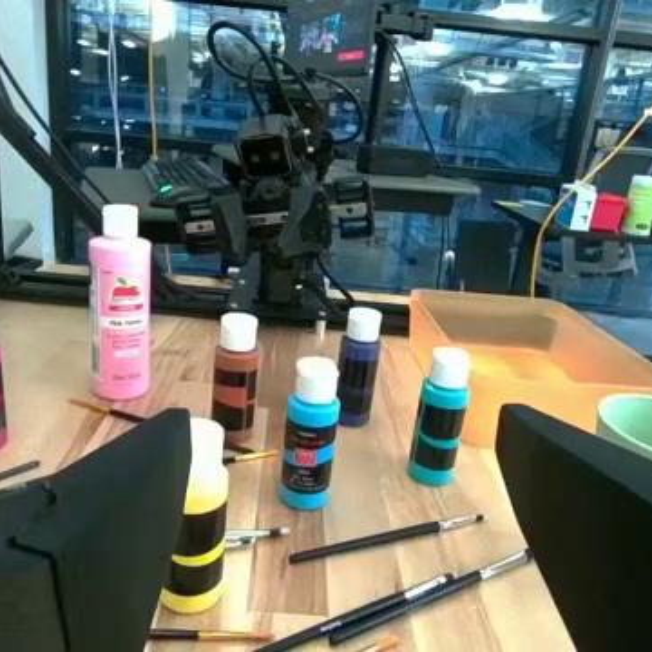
**To carry something from the small paint bottle at (314, 404) over to the tall pink bottle at (116, 250), which direction in the camera image does the arm travel, left or right?**
Left.

**To crop the yellow bottle at (192, 589) out of this picture while leaving the small paint bottle at (314, 404) in, which edge, left or right, should the crop come from?**
Left.

**If the tall pink bottle at (116, 250) were moved farther out on its current side of the gripper, which way would it go in the image, right or left?**
Left.

**If a depth cutoff kept only the closer of the tall pink bottle at (116, 250) and the yellow bottle at (192, 589), would the tall pink bottle at (116, 250) be cut out?**
Yes.

